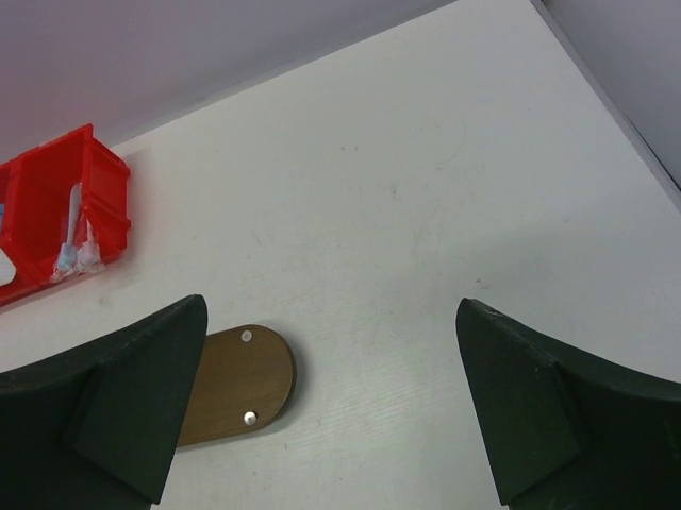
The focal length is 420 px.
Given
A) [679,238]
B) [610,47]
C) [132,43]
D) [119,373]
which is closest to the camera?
[119,373]

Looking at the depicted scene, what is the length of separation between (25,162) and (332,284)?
457 millimetres

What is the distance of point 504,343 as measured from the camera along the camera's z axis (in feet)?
0.35

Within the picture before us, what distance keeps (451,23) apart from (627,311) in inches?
15.89

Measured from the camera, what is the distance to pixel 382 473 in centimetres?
35.3

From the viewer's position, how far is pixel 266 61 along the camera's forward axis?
604 mm

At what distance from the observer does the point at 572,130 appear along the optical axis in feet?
1.40

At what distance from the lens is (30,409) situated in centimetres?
6.3

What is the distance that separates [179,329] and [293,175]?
40.5 centimetres

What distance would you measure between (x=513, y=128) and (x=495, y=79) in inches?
2.93

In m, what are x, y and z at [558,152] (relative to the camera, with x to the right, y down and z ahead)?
(0.222, -0.103, 0.421)

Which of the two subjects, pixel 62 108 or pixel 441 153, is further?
pixel 62 108

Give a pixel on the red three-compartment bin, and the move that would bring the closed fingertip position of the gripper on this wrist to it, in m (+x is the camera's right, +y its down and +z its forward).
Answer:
(43,191), offset (-0.401, -0.104, 0.418)

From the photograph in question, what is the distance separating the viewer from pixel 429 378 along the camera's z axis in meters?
0.37

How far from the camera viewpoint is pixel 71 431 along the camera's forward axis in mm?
73

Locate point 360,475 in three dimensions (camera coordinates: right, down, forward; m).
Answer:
(0.019, 0.191, 0.358)

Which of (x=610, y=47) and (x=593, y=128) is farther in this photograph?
(x=610, y=47)

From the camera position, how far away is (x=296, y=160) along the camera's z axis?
1.697 ft
